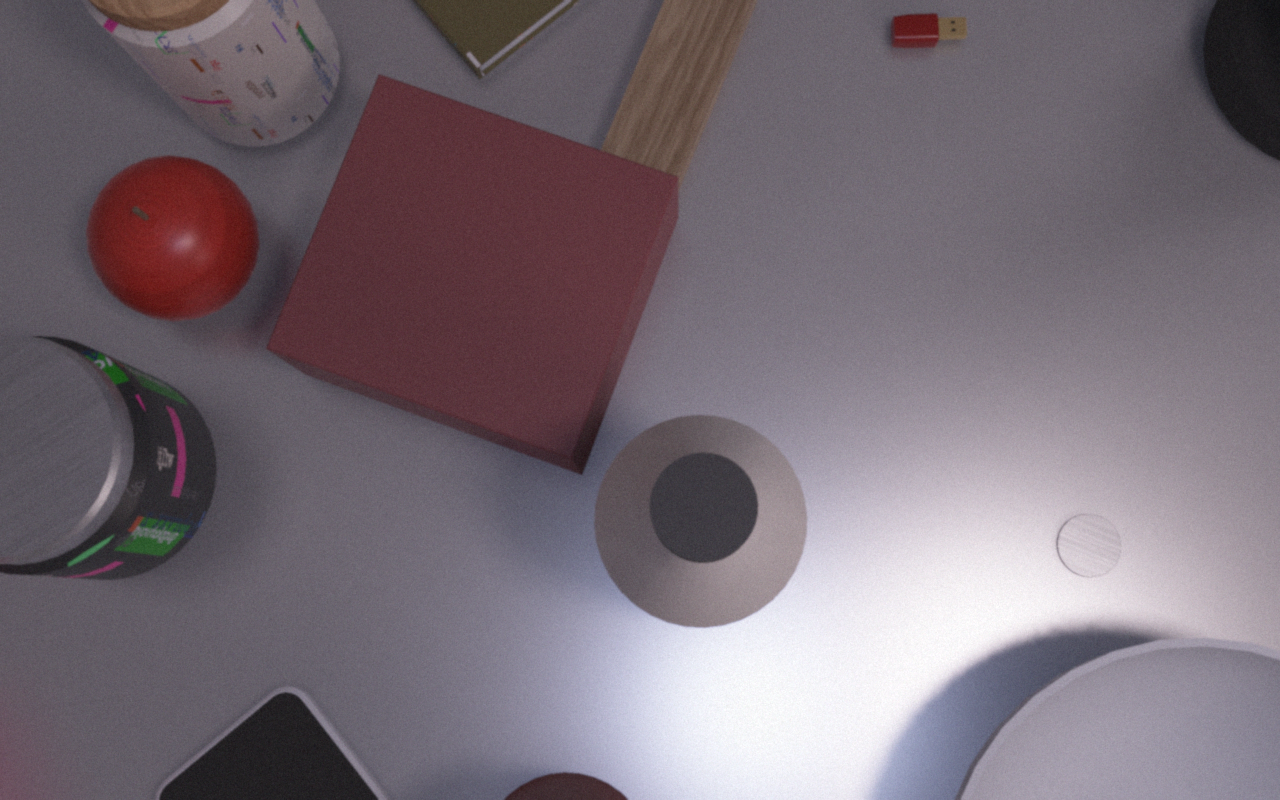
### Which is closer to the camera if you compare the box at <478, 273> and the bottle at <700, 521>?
The bottle.

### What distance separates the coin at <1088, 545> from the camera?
0.556 m.

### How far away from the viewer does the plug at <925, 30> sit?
0.582 m.

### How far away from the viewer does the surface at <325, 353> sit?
0.520 m.

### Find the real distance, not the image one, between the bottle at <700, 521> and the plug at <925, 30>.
0.294 m.

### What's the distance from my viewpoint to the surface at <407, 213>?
0.527 m.

